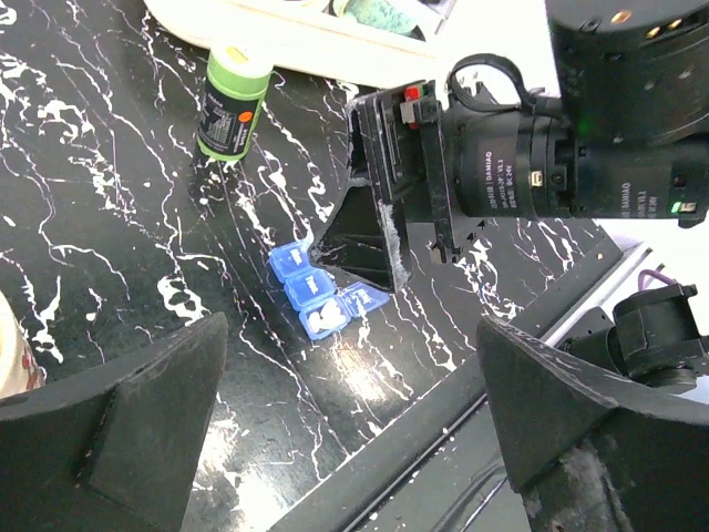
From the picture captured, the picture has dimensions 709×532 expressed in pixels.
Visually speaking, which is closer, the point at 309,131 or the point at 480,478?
the point at 480,478

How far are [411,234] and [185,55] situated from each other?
308mm

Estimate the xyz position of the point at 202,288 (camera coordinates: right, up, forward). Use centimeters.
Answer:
(-12.7, -1.5, 35.5)

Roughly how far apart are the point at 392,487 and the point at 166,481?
0.288 metres

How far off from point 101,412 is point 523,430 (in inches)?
3.73

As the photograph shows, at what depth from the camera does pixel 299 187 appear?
44.1 centimetres

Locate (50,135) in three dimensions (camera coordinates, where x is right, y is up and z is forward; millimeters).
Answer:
(-256, 112, 358)

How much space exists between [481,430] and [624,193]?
287mm

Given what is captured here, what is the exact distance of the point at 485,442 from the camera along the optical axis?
0.400 m

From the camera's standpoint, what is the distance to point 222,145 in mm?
397

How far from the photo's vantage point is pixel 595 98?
147mm

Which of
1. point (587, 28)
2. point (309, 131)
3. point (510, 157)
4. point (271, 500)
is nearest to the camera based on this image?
point (587, 28)

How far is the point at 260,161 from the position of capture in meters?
0.435

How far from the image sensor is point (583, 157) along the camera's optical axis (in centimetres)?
18.4

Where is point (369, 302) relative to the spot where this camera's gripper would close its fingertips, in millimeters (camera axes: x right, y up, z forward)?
(14, -9, 240)

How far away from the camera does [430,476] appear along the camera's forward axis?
36.5 cm

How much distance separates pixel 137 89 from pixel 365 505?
42.8 centimetres

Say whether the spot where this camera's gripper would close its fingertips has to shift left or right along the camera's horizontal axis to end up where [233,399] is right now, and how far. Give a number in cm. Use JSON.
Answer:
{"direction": "left", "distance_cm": 9.2}

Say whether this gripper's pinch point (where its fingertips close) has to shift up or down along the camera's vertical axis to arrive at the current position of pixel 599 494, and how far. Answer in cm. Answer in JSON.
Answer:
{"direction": "down", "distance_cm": 2.0}

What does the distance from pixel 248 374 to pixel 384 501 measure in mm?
148

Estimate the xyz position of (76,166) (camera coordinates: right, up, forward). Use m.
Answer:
(-0.232, 0.086, 0.356)

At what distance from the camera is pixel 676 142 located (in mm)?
165

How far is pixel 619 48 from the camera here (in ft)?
0.414

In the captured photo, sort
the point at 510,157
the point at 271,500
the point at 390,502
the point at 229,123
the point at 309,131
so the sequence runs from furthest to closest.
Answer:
the point at 309,131
the point at 229,123
the point at 390,502
the point at 271,500
the point at 510,157

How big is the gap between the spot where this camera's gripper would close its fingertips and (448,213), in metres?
0.097

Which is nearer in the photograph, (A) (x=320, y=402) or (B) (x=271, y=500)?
(B) (x=271, y=500)

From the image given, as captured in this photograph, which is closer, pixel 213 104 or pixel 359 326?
pixel 213 104
